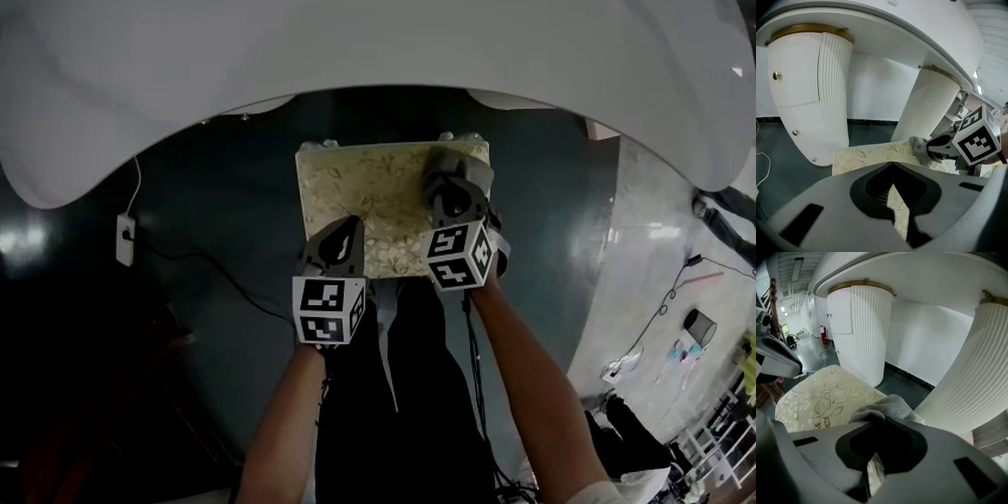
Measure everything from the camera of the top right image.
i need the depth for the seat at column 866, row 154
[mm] 177mm
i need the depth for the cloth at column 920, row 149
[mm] 192mm
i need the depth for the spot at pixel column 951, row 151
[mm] 109mm
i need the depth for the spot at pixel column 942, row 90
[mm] 283mm
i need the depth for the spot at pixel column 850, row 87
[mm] 616mm
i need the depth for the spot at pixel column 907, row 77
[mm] 654mm
